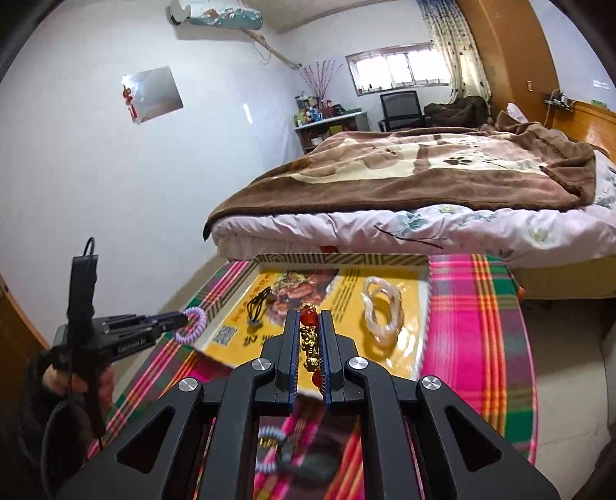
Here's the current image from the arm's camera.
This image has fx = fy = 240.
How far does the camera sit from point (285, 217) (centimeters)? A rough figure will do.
78cm
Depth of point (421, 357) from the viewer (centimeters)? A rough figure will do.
22cm
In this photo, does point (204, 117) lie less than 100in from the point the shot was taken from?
Yes
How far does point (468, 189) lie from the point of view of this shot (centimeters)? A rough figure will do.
61cm
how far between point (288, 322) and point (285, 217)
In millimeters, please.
698mm
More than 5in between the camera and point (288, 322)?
No
